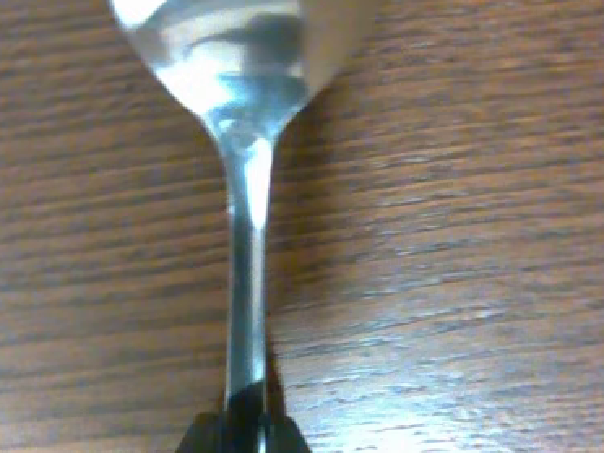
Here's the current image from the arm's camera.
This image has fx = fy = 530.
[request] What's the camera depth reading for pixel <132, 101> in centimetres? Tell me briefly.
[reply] The distance from the camera to pixel <132, 101> is 8.5 cm.
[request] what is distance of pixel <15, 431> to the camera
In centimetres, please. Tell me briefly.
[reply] The distance between the lens and pixel <15, 431> is 9.1 cm.
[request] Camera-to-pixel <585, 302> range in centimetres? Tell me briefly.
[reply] The z-distance from the camera to pixel <585, 302> is 9.8 cm.
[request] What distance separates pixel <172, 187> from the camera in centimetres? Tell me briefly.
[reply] The distance from the camera to pixel <172, 187> is 8.8 cm.
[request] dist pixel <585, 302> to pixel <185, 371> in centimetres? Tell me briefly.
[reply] A string stretched from pixel <585, 302> to pixel <185, 371> would measure 7.2 cm.
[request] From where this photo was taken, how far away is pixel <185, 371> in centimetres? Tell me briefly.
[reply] From the viewpoint of this photo, pixel <185, 371> is 9.3 cm away.
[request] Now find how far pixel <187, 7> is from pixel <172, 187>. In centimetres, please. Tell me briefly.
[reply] The Euclidean distance from pixel <172, 187> to pixel <187, 7> measures 2.8 cm.
